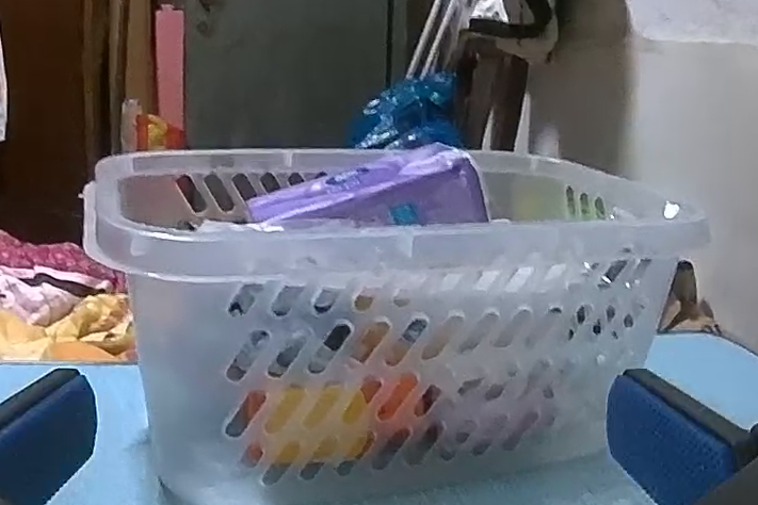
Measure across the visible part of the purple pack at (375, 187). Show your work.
Actual size ≈ 10.4 cm
Opposite edges: (285, 191), (481, 183)
Size in the image = √((481 - 285)² + (191 - 183)²) = 196 px
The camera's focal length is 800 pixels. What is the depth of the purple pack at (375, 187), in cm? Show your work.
Distance from the camera = focal length × actual size / size in the image = 800 × 10.4 / 196 = 42.4 cm
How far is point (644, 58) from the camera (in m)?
1.335
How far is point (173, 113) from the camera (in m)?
2.763
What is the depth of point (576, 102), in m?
1.573
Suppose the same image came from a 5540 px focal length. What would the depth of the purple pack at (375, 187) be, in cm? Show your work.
Distance from the camera = focal length × actual size / size in the image = 5540 × 10.4 / 196 = 294.0 cm
